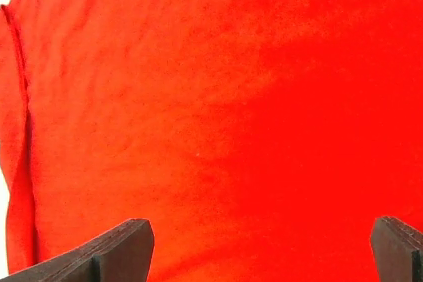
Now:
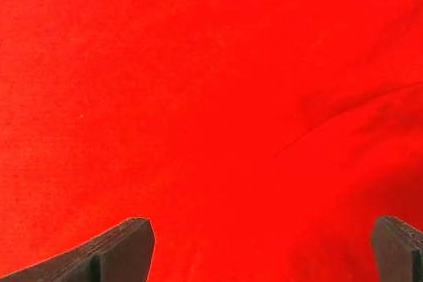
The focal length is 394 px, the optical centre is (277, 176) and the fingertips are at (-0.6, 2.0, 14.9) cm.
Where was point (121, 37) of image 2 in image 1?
[245, 90]
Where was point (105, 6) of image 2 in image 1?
[234, 59]
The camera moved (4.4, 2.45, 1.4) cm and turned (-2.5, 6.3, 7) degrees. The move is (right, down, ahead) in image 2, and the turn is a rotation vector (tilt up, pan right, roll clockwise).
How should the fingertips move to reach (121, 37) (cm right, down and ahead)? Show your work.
Match in image 1: (245, 90)
Lens distortion: small
Corrected for the turn = (245, 90) rotated by (2.5, -6.3, -7) degrees = (189, 78)
Shift in x = 189 - 121 = 68 px
Pixels from centre = 189 - 277 = -88 px
Depth = (focal length * move right - pixels from centre * move ahead) / shift = (394 * 4.4 - (-88) * 1.4) / 68 = (1733.6 - (-123.2)) / 68 = 1856.8 / 68 = 27.3 cm
Right of the camera ~ -10.9 cm
Down from the camera ~ -9.7 cm
From the fingertips = (right, down, depth) - fingertips = (-10.9, -9.7, 27.3) - (-0.6, 2.0, 14.9) = (-10.3, -11.7, 12.4) cm
Between the fingers? no
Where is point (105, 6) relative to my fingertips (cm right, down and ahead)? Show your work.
Match in image 1: (234, 59)
Lens distortion: small
Corrected for the turn = (234, 59) rotated by (2.5, -6.3, -7) degrees = (173, 47)
Shift in x = 173 - 105 = 68 px
Pixels from centre = 173 - 277 = -104 px
Depth = (focal length * move right - pixels from centre * move ahead) / shift = (394 * 4.4 - (-104) * 1.4) / 68 = (1733.6 - (-145.6)) / 68 = 1879.2 / 68 = 27.6 cm
Right of the camera ~ -12.2 cm
Down from the camera ~ -12.0 cm
From the fingertips = (right, down, depth) - fingertips = (-12.2, -12.0, 27.6) - (-0.6, 2.0, 14.9) = (-11.6, -14.0, 12.7) cm
Between the fingers? no
